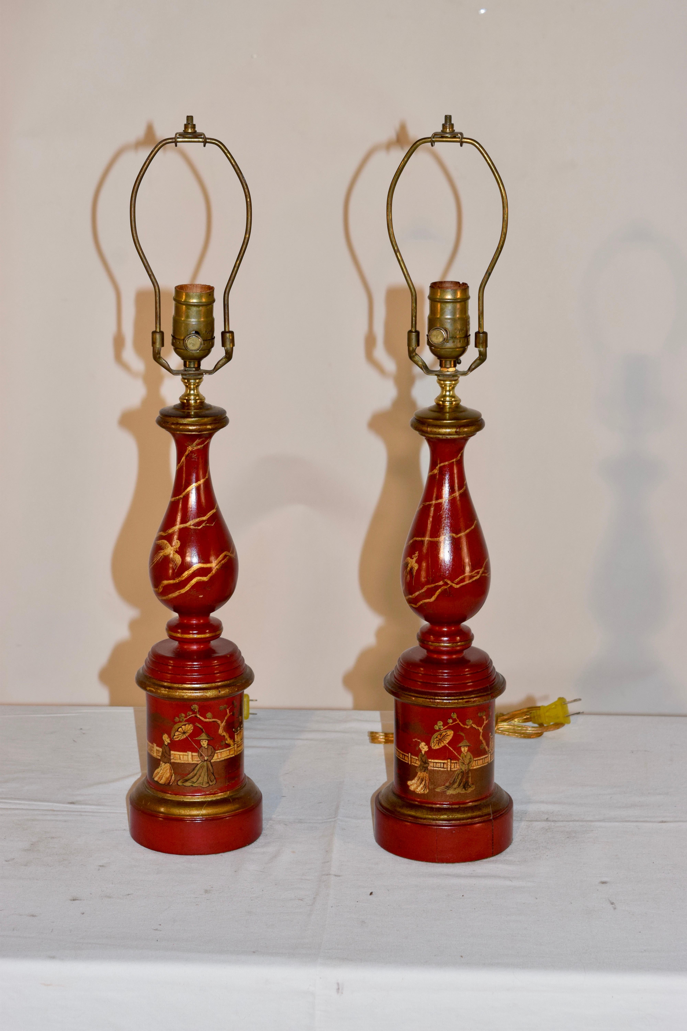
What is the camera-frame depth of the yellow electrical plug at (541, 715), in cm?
221.6
